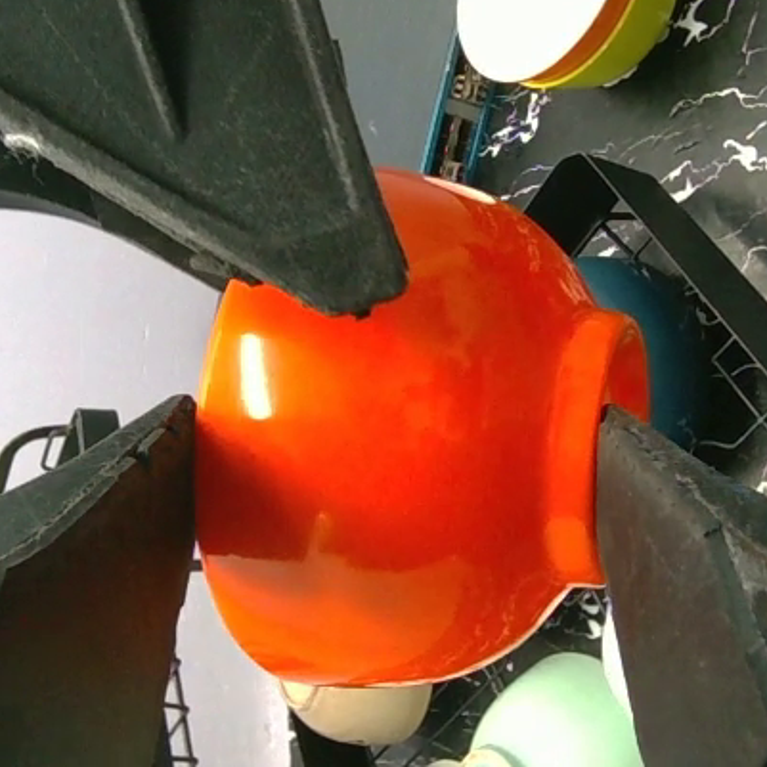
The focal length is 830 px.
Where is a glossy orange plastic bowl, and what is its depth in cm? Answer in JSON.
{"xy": [398, 423], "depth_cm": 12.8}
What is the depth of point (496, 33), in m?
0.440
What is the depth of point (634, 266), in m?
0.391
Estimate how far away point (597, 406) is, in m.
0.134
